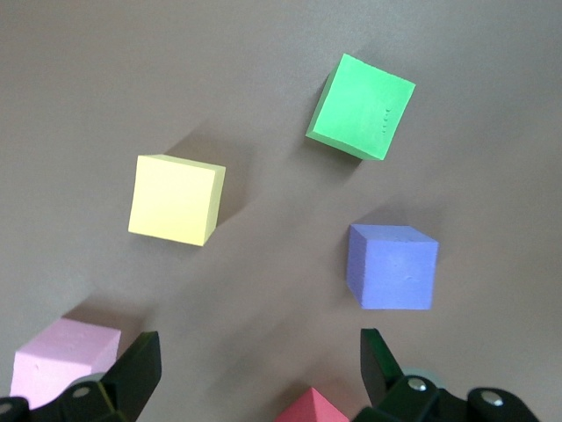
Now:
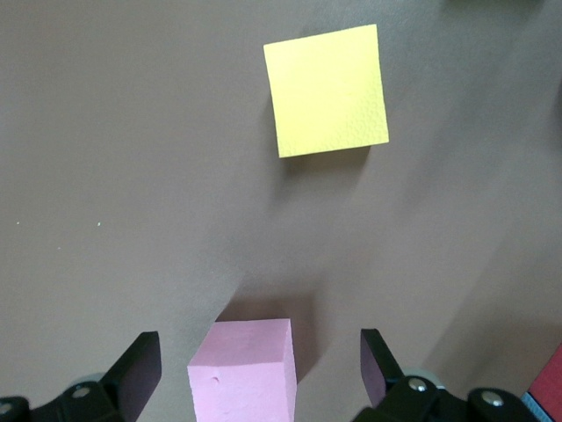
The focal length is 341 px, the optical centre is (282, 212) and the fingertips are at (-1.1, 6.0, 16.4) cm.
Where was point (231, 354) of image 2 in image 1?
[57, 350]
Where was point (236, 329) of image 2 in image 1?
[74, 329]
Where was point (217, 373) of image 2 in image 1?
[39, 362]
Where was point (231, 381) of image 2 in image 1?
[48, 372]
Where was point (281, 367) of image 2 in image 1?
[89, 369]
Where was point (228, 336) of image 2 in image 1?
[64, 333]
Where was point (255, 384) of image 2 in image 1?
[65, 378]
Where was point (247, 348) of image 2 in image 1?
[72, 348]
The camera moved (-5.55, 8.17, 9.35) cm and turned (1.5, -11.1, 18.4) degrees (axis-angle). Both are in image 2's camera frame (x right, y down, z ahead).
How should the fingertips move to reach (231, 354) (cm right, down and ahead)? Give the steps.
Match in image 1: (57, 350)
Lens distortion: too large to triangulate
Depth by eye: about 22.8 cm
Right of the camera = (x - centre x) * depth / focal length = (231 - 282) * 22.8 / 341 = -3.4 cm
Down from the camera = (y - centre y) * depth / focal length = (354 - 212) * 22.8 / 341 = 9.5 cm
From the fingertips = (right, down, depth) - fingertips = (-3.4, 9.5, 22.8) - (-1.1, 6.0, 16.4) = (-2.3, 3.5, 6.4) cm
Is that point where the fingertips would close? no
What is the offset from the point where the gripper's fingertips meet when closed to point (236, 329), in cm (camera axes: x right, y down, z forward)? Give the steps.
Match in image 1: (74, 329)
Lens distortion: too large to triangulate
Depth by eye: about 26.3 cm
Right of the camera = (x - centre x) * depth / focal length = (236 - 282) * 26.3 / 341 = -3.5 cm
Down from the camera = (y - centre y) * depth / focal length = (329 - 212) * 26.3 / 341 = 9.0 cm
From the fingertips = (right, down, depth) - fingertips = (-3.5, 9.0, 26.3) - (-1.1, 6.0, 16.4) = (-2.4, 3.0, 9.9) cm
Is that point where the fingertips would close? no
